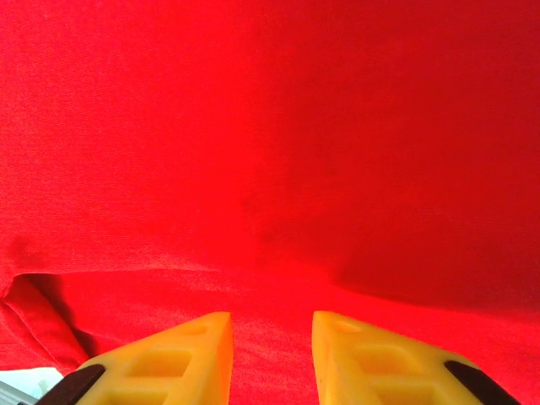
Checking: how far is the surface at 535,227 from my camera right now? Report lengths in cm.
approx. 7.4 cm

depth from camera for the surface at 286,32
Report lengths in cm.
approx. 7.1 cm

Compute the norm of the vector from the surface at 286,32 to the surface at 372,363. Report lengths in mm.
approx. 74 mm

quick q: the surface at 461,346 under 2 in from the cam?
no

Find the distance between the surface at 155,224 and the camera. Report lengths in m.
approx. 0.117 m

